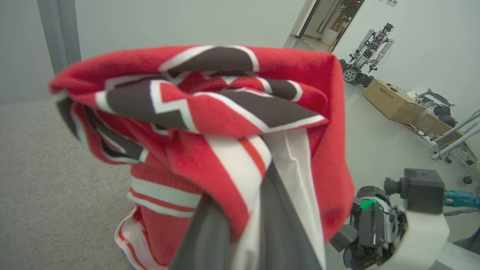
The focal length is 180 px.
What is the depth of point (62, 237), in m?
0.158
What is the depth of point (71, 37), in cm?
46.1
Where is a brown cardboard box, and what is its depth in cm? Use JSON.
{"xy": [395, 104], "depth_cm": 193.0}
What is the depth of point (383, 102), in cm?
207.7
